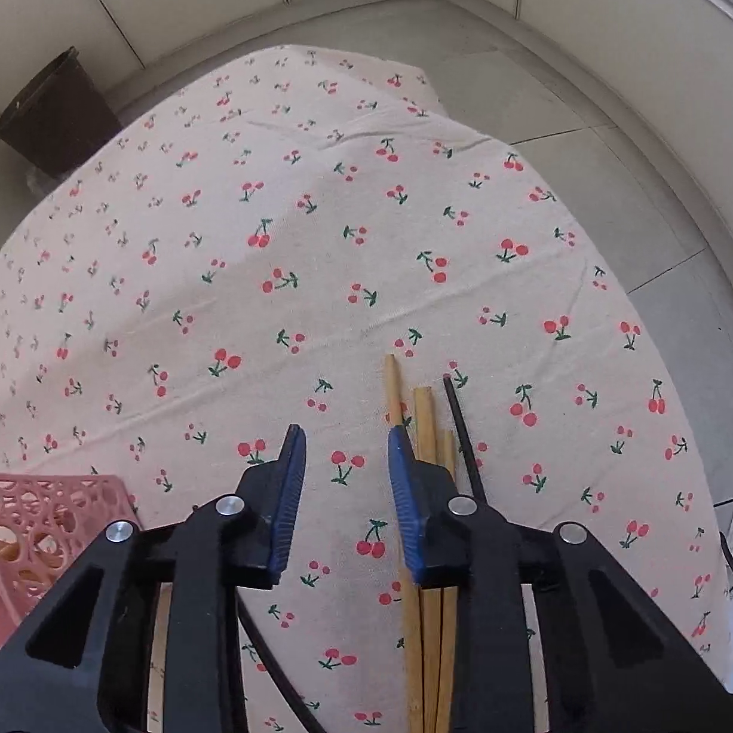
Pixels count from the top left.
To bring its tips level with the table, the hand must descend 24 mm.
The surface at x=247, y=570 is 87 mm above the table.
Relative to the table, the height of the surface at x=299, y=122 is 0 mm.
